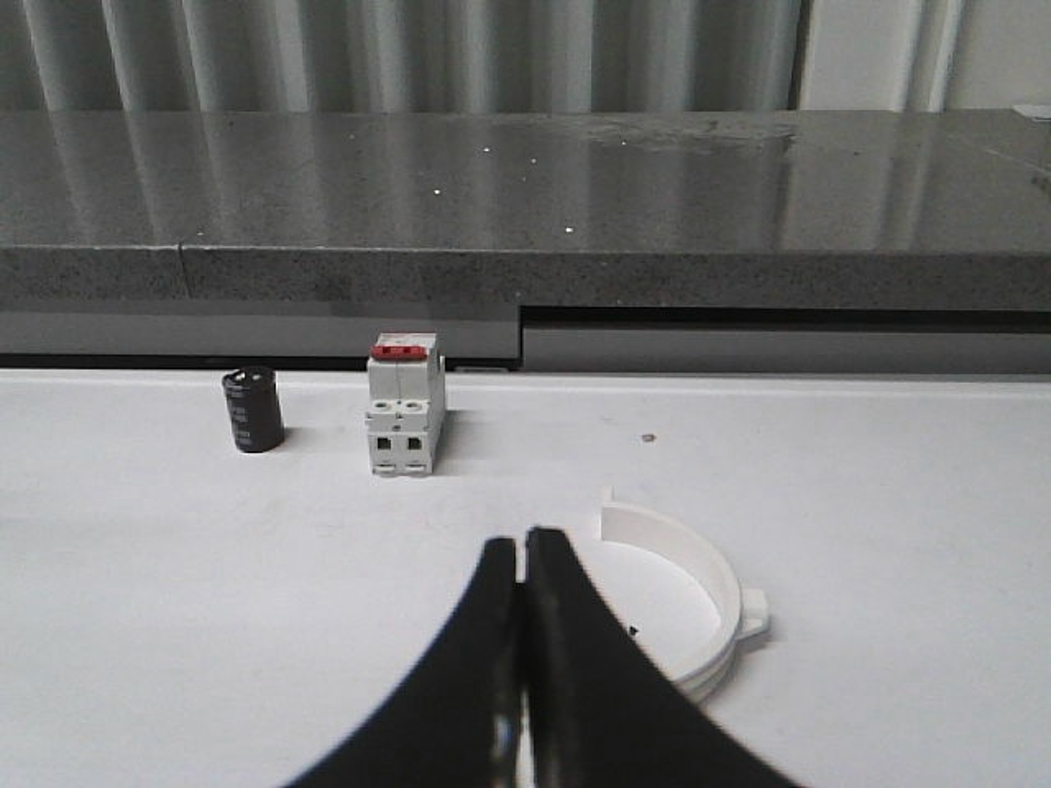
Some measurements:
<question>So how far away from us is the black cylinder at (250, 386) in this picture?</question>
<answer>47.8 cm</answer>
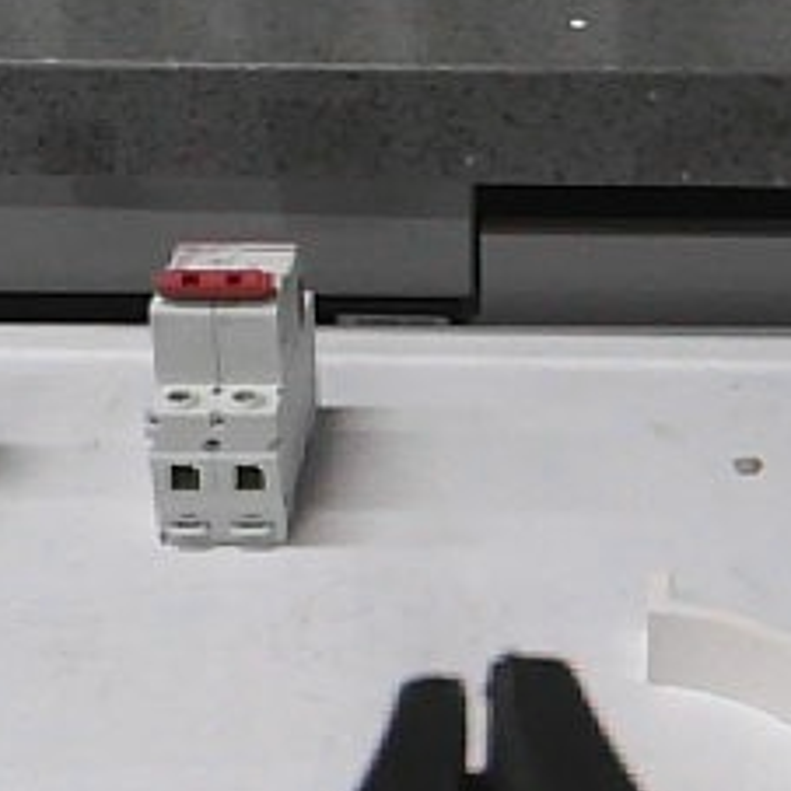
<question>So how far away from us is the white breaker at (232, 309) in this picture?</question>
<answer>46.1 cm</answer>
